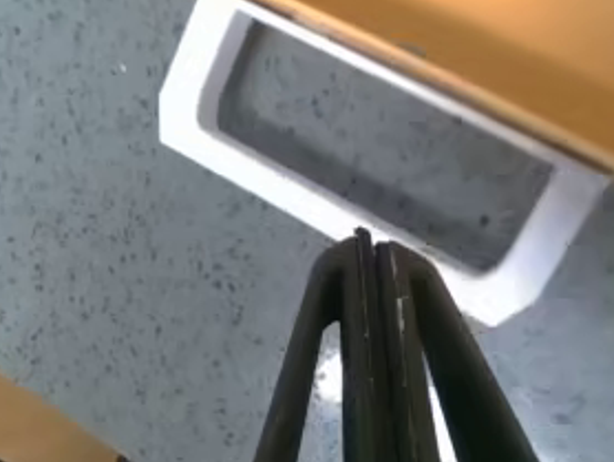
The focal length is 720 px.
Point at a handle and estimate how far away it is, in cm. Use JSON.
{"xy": [493, 292], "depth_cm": 22.4}
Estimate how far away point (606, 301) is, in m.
0.245
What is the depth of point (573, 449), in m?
0.253
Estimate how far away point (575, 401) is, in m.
0.251
